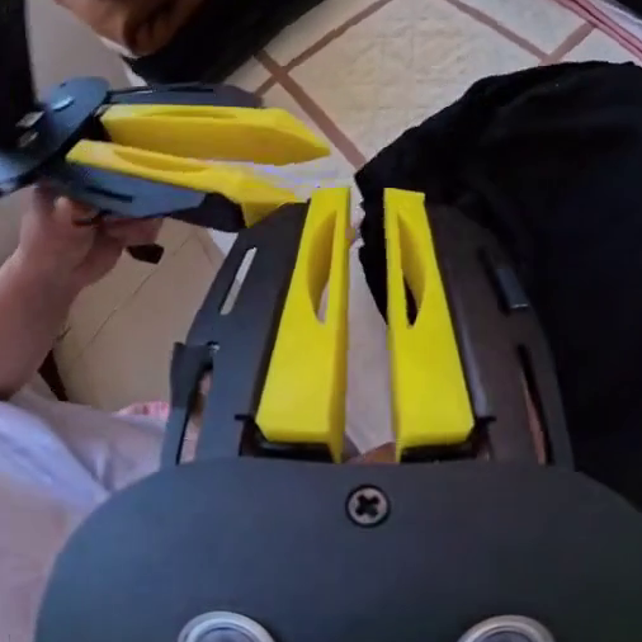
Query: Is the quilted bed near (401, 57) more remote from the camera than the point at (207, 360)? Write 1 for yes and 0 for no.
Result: 1
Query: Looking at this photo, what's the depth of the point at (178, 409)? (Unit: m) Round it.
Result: 0.07 m
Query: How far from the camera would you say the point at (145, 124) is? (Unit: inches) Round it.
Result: 5 in
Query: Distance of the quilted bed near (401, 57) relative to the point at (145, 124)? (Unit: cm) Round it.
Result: 21 cm
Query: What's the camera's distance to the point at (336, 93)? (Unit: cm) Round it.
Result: 24 cm
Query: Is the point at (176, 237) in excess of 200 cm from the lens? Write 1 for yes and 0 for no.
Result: 0
